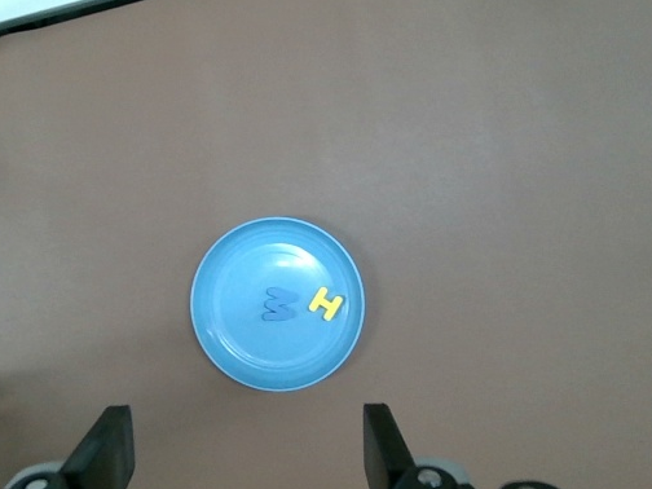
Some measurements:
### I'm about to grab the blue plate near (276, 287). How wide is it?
19.8 cm

